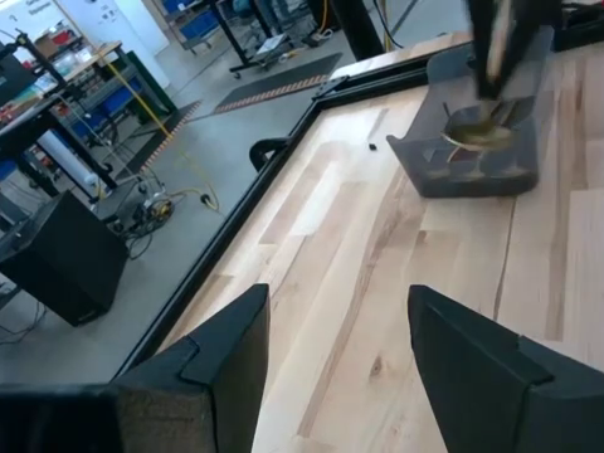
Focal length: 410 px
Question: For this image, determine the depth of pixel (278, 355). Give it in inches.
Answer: I'd say 15.2 inches.

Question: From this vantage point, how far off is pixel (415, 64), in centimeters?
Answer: Somewhere near 67.9 centimeters.

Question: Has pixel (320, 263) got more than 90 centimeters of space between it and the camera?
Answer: no

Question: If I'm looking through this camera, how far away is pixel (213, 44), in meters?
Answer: 6.156 meters from the camera.

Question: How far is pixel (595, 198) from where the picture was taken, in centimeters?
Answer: 34.6 centimeters, roughly.

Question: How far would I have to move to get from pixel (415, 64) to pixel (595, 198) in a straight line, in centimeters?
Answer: ~41.9 centimeters

